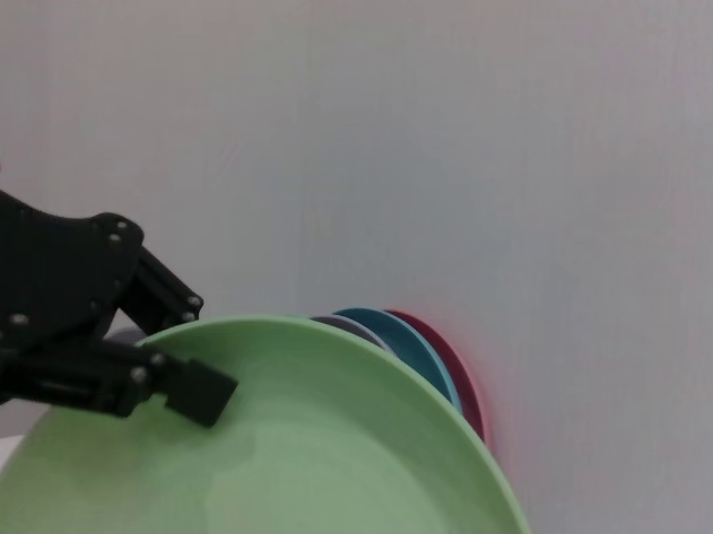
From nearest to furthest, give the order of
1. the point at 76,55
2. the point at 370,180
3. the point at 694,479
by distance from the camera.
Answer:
the point at 694,479, the point at 370,180, the point at 76,55

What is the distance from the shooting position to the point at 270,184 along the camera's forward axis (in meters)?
0.657

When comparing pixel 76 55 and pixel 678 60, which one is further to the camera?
pixel 76 55

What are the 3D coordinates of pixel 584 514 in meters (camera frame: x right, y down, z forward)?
(0.146, 0.159, 0.440)

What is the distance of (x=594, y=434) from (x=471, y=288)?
13.0cm

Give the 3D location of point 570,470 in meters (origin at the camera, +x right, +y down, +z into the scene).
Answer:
(0.139, 0.133, 0.447)

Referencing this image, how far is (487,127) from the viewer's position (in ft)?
1.619

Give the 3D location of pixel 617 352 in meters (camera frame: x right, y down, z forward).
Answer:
(0.162, 0.054, 0.427)

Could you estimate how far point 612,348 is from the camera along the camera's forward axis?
0.428 metres

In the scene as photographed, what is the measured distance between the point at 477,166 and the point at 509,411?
17.7cm

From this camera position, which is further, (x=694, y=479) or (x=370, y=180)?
(x=370, y=180)

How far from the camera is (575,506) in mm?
445

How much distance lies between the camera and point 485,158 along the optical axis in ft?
1.620

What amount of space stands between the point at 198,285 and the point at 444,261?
0.986 ft

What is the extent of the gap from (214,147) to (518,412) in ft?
1.339

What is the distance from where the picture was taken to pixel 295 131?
63.9cm

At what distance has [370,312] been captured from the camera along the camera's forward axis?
0.503m

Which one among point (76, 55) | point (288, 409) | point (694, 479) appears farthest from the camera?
point (76, 55)

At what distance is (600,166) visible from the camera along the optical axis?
43.5 cm

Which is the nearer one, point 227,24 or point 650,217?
point 650,217

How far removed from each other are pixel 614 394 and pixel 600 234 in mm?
101

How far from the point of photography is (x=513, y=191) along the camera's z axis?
0.478m

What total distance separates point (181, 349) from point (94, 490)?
0.193 ft
